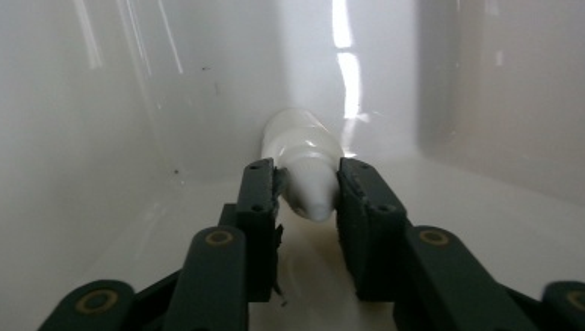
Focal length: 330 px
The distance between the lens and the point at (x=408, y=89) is 17 centimetres.
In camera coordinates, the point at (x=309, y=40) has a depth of 15 centimetres.
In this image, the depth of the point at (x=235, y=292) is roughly 6 centimetres.
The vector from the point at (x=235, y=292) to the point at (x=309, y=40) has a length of 13 centimetres.
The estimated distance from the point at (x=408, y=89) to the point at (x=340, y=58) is 4 centimetres.
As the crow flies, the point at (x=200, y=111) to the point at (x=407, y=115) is 10 centimetres.
